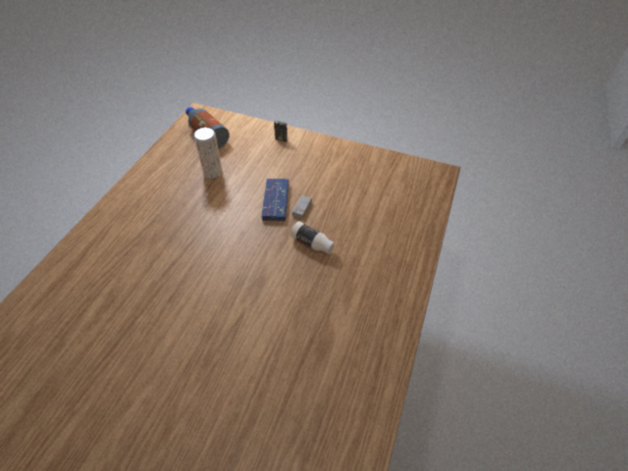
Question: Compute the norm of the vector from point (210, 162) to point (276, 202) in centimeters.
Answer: Approximately 21 cm

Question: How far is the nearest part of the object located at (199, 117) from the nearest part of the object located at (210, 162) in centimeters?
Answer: Approximately 6 cm

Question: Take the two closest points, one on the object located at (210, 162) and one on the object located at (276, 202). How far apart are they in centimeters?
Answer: Approximately 13 cm

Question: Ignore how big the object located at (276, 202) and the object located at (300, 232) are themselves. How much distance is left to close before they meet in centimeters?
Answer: Approximately 5 cm

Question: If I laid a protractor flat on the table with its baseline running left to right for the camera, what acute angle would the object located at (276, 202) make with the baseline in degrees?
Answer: Approximately 88 deg

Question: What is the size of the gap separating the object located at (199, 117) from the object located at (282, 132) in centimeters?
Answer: Approximately 13 cm

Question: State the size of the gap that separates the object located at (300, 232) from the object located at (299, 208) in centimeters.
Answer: Approximately 4 cm

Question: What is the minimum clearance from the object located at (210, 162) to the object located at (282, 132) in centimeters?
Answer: Approximately 19 cm

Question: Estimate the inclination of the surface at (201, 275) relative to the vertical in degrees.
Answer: Approximately 90 deg

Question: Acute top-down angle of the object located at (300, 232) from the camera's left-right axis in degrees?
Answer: Approximately 34 deg

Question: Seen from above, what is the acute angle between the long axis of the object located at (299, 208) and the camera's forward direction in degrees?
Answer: Approximately 22 deg

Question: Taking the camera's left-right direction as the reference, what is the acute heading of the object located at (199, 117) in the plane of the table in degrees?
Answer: Approximately 50 deg

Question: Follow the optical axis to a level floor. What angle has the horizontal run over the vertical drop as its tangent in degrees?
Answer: Approximately 40 deg

